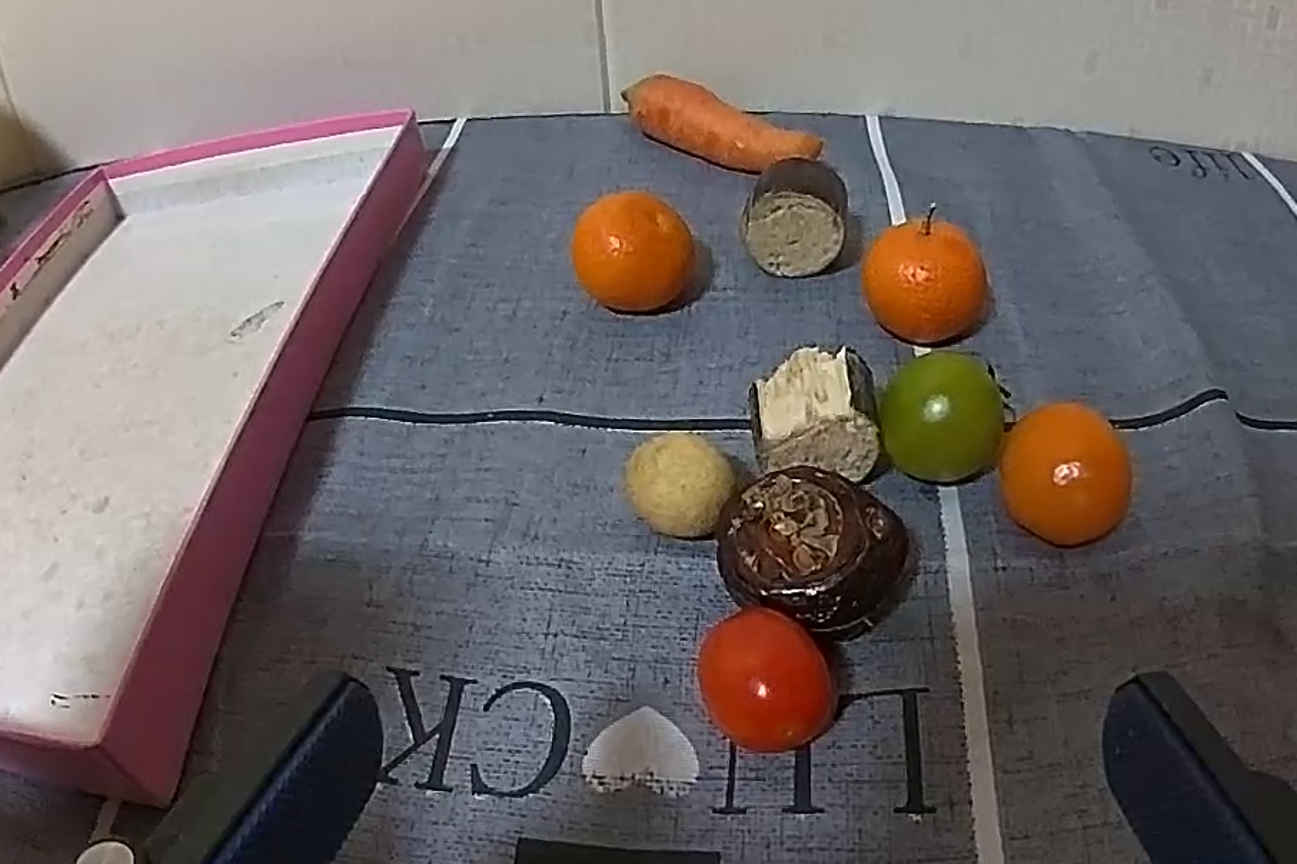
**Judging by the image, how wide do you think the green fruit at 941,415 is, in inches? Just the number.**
1.3

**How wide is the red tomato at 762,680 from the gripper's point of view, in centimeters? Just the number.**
2.7

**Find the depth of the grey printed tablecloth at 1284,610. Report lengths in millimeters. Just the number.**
192

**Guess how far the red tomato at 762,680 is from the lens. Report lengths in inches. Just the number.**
6.6

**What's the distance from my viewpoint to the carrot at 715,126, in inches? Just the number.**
13.9

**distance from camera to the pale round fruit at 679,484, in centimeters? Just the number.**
20.8

